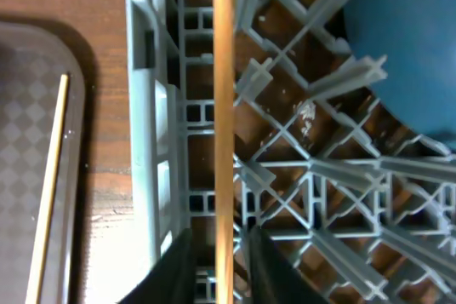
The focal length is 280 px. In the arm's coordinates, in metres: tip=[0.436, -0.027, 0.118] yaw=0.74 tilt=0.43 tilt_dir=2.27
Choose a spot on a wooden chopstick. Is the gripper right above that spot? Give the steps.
Wooden chopstick: at (224, 108)
Going straight down, the gripper lands at: (216, 251)
Gap right in the picture ≈ 0.002 m
Gap up in the picture ≈ 0.047 m
Picture right, in the arm's axes = (cos(yaw), sin(yaw)) = (cos(0.74), sin(0.74)) = (0.738, 0.674)
Picture up, in the arm's axes = (-sin(yaw), cos(yaw)) = (-0.674, 0.738)
Move = gap right * picture right + gap up * picture up = 0.002 * (0.738, 0.674) + 0.047 * (-0.674, 0.738) = (-0.030, 0.036) m
New position = tip + move = (0.436, -0.027) + (-0.030, 0.036) = (0.406, 0.009) m
Distance to move = sqrt((-0.030)^2 + 0.036^2) = 0.047 m
Lined up (within 0.02 m)? 0.047 >= 0.02, so no
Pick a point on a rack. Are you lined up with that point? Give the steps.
Rack: at (321, 202)
Going straight down, the gripper lands at: (216, 251)
Gap right in the picture ≈ 0.079 m
Gap up in the picture ≈ -0.005 m, after correcting for the viewing angle (in raw pixels, the point is above the landing spot)
Picture right, in the arm's axes = (cos(yaw), sin(yaw)) = (cos(0.74), sin(0.74)) = (0.738, 0.674)
Picture up, in the arm's axes = (-sin(yaw), cos(yaw)) = (-0.674, 0.738)
Move = gap right * picture right + gap up * picture up = 0.079 * (0.738, 0.674) + (-0.005) * (-0.674, 0.738) = (0.062, 0.050) m
New position = tip + move = (0.436, -0.027) + (0.062, 0.050) = (0.498, 0.023) m
Distance to move = sqrt(0.062^2 + 0.050^2) = 0.080 m
Lined up (within 0.02 m)? 0.080 >= 0.02, so no
